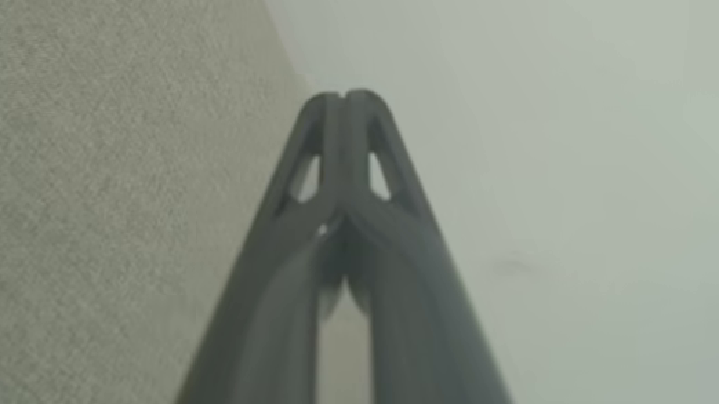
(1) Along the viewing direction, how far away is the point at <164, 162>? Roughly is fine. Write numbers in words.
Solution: Twenty-eight centimetres
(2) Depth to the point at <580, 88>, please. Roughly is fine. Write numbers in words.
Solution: Seventy-three centimetres
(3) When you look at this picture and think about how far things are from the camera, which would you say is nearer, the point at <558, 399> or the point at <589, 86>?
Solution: The point at <589, 86>
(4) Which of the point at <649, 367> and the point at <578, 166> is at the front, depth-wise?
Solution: The point at <578, 166>
